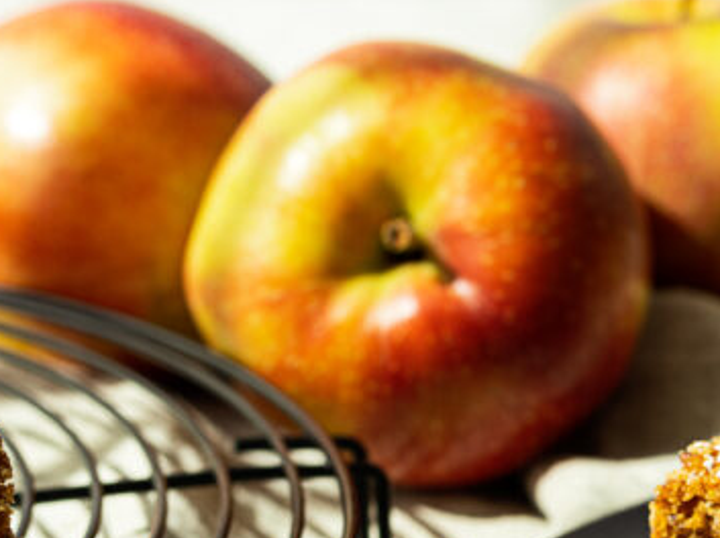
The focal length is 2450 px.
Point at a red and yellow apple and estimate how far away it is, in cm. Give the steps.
Location: (423, 259)
Endpoints: (227, 151), (623, 367)
Size in the image = √((623 - 227)² + (367 - 151)²) = 451 px
Real size ≈ 7.8 cm
Depth = focal length × real size / size in the image = 2450 × 7.8 / 451 = 42.4 cm
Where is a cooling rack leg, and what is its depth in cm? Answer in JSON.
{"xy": [376, 534], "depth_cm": 41.1}
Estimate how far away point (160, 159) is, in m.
0.445
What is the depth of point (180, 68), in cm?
45.2
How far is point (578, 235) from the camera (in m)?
0.422
